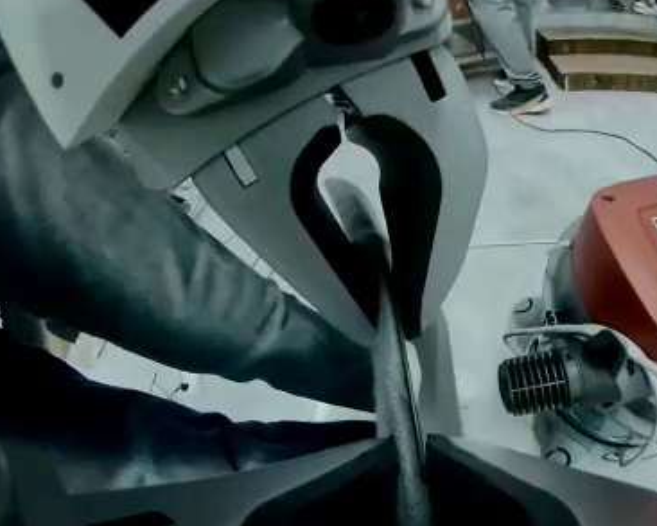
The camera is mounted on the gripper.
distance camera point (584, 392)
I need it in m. 0.121 m.
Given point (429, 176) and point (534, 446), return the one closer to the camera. Point (429, 176).
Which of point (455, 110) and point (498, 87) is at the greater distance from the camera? Point (498, 87).
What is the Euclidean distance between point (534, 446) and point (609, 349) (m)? 0.442 m.
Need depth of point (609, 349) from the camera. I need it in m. 0.109 m.
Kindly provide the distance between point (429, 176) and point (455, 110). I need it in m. 0.030 m.
